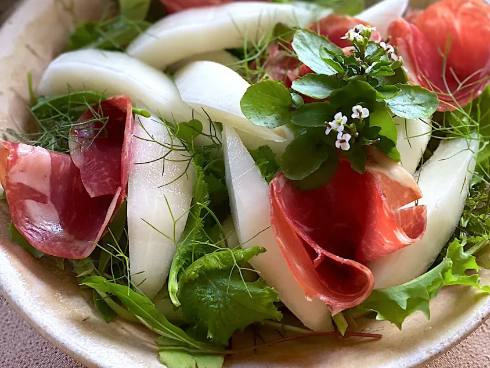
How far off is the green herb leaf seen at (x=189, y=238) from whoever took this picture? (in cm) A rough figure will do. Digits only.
37
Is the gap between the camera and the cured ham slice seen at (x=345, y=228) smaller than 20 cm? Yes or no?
No.
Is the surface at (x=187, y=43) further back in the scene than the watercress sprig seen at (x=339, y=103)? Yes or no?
Yes.
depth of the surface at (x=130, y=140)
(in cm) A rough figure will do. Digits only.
38
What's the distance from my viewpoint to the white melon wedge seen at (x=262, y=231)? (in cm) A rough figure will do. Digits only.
36
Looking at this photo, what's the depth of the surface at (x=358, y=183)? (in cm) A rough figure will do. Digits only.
36
